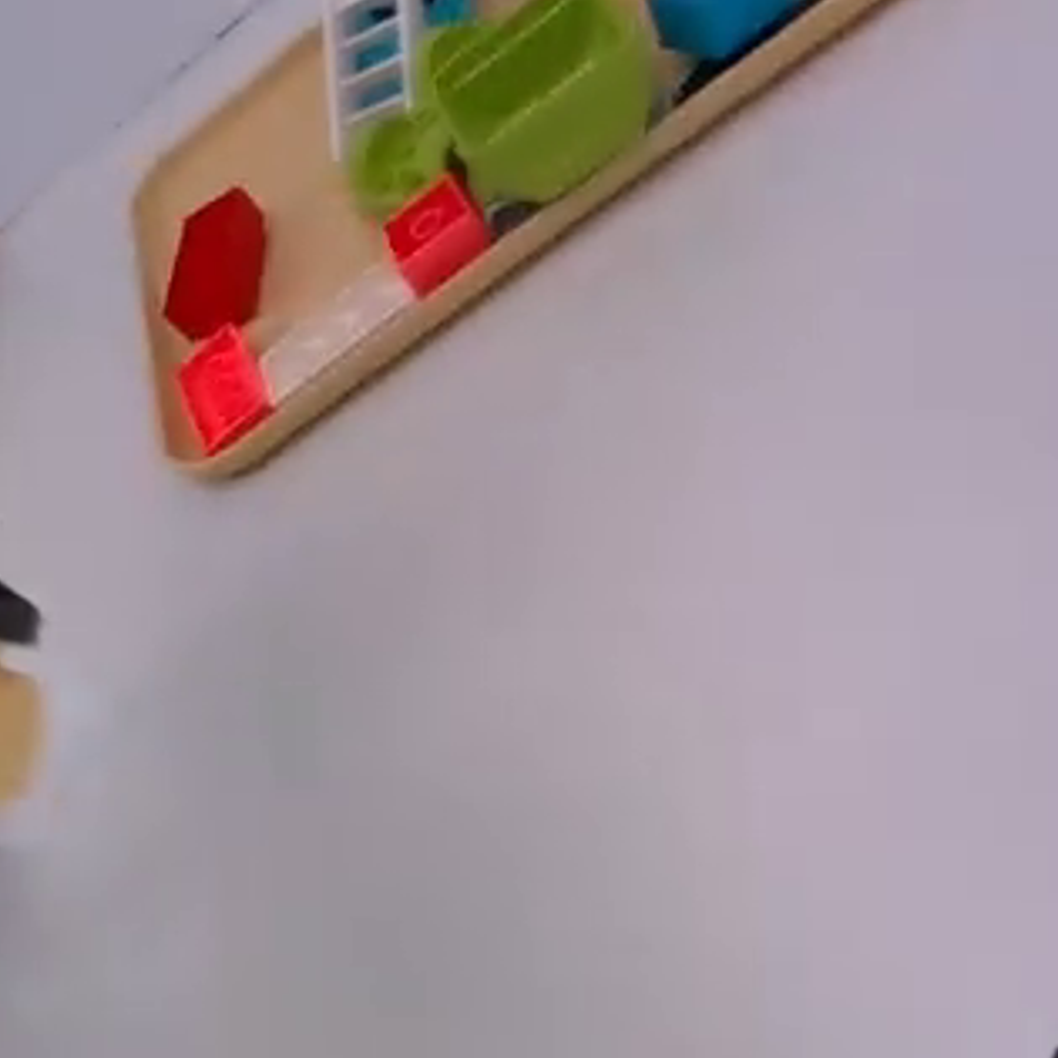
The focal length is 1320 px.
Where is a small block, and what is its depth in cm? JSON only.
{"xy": [438, 230], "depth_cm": 42.8}
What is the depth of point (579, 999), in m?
0.287
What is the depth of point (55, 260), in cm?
70.3
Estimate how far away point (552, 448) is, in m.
0.386
